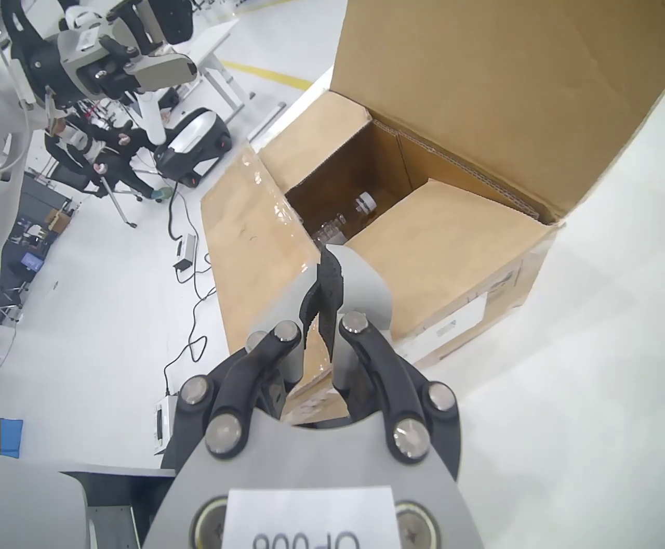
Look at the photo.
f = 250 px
What's the depth to pixel (471,104)? Measure in inches. Just the number.
7
Compared to pixel (528,112), how much farther from the lens is pixel (312,63)? Measure in inches. Just the number.
77
Is pixel (432,411) located more distant from the camera compared to pixel (417,275)? Write 1 for yes and 0 for no.
0
